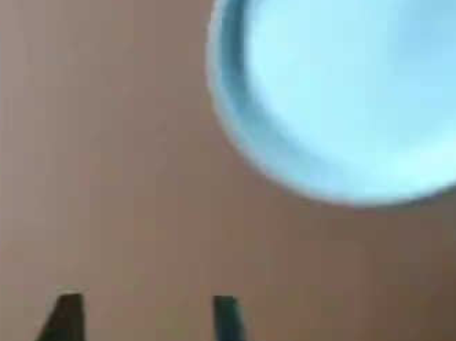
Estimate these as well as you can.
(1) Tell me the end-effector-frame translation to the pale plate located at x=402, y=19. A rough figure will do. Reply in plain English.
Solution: The hand-frame displacement from the fingertips to the pale plate is 5 inches to the right, 4 inches up and 5 inches forward.
